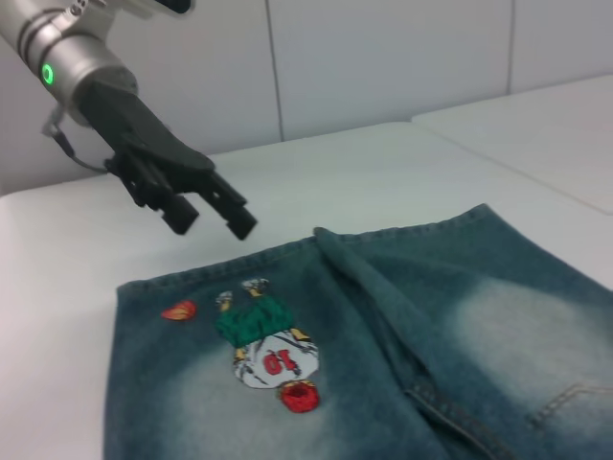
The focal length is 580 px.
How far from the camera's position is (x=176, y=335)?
438 millimetres

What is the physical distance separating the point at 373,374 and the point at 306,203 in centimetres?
30.0

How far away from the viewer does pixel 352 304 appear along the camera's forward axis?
444mm

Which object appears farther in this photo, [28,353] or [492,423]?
[28,353]

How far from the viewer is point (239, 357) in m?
0.409

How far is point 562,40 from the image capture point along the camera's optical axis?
91.7cm

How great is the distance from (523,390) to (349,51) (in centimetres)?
58.9

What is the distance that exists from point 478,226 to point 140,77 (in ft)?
1.564

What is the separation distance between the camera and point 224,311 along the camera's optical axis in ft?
1.513

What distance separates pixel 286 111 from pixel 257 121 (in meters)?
0.045

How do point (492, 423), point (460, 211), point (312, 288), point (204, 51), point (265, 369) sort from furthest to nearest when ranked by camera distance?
1. point (204, 51)
2. point (460, 211)
3. point (312, 288)
4. point (265, 369)
5. point (492, 423)

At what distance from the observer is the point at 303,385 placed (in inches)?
14.84

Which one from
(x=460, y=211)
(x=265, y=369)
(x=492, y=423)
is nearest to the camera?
(x=492, y=423)

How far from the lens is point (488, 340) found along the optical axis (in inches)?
15.72

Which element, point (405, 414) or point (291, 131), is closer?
point (405, 414)

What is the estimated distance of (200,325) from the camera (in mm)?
449

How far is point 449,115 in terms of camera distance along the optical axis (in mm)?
879

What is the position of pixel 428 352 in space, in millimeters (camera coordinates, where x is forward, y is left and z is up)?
(366, -73, -76)

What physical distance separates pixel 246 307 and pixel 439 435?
19.1 cm

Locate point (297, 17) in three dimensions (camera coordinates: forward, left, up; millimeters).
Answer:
(780, 21, 286)

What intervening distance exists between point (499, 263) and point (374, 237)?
0.381 ft

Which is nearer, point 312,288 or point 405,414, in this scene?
point 405,414

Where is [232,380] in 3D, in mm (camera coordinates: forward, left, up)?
(389, 54, -100)
